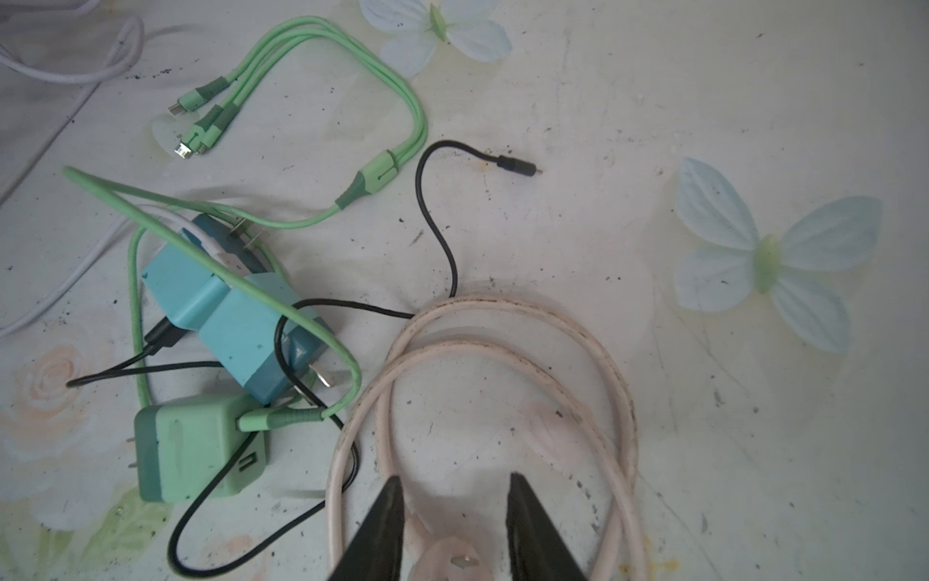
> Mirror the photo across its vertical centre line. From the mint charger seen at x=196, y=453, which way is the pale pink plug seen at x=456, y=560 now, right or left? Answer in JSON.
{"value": "left"}
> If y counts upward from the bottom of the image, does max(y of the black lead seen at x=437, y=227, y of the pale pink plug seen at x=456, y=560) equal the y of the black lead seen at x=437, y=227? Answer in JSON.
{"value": "yes"}
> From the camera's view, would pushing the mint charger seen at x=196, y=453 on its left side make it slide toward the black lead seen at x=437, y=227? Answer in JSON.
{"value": "yes"}
